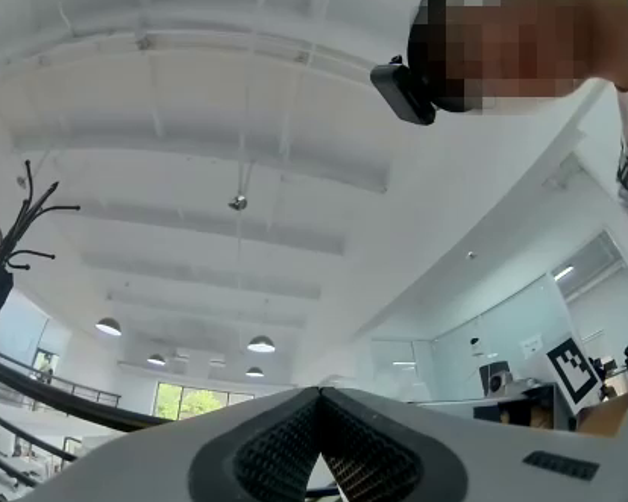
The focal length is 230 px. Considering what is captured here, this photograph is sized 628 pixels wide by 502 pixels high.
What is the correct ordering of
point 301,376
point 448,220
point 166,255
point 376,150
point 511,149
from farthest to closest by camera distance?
point 301,376, point 166,255, point 376,150, point 448,220, point 511,149

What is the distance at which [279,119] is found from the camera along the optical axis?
2605 mm

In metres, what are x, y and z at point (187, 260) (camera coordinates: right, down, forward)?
(-2.712, 0.147, 4.590)

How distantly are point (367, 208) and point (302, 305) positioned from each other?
3.180 m

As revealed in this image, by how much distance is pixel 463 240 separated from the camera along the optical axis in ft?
6.715

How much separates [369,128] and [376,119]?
0.144 meters

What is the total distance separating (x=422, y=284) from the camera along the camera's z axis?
265.6cm

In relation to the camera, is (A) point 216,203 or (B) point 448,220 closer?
(B) point 448,220

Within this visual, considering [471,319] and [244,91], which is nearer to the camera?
[244,91]

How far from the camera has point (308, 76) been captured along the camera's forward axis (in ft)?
7.296

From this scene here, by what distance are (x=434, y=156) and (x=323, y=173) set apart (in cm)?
143.5

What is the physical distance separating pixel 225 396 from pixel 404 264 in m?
7.505

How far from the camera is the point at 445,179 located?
2328 mm

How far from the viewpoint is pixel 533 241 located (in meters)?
2.362

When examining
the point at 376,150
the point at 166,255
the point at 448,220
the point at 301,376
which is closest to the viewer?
the point at 448,220

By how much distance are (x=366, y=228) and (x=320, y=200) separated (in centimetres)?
99.5

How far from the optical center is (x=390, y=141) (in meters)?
2.797

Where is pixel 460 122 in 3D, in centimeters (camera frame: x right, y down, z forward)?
(158.6, -147.0, 215.3)

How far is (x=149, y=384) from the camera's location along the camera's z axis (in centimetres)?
633.6

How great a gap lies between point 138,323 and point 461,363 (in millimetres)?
8834

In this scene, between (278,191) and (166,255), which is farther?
(166,255)

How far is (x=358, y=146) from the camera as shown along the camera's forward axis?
2.875 metres

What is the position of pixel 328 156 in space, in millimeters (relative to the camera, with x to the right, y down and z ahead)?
(187, -1260, 3000)
